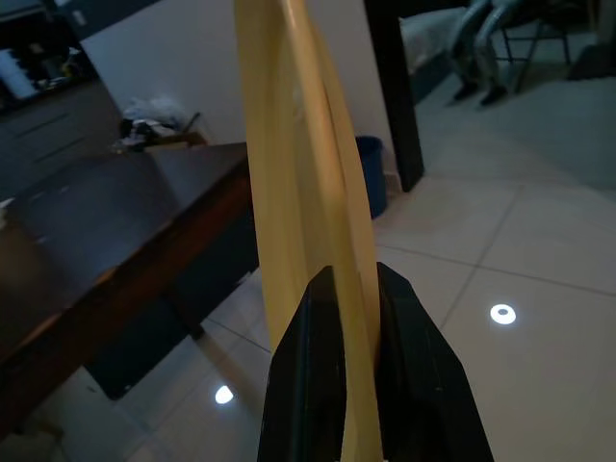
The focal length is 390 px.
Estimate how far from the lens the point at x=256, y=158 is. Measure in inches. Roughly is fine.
roughly 8 in
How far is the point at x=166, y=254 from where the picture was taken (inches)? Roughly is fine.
roughly 20 in
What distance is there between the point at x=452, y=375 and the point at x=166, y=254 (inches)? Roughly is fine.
roughly 19 in
